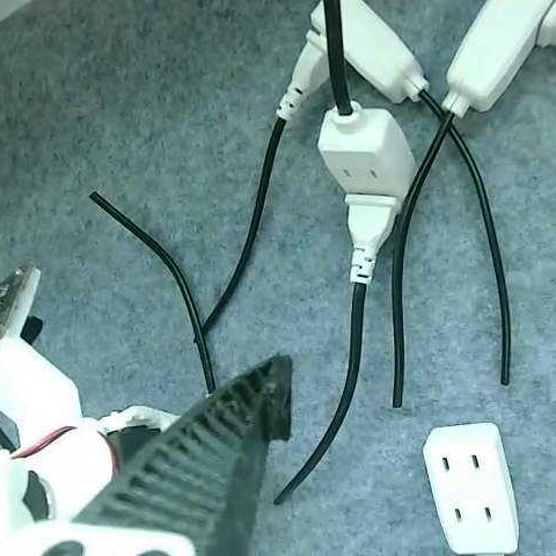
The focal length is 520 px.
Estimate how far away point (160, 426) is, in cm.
20.1
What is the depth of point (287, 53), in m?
0.260
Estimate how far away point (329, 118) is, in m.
0.200
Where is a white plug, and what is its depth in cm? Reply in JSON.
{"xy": [465, 454], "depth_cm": 21.1}
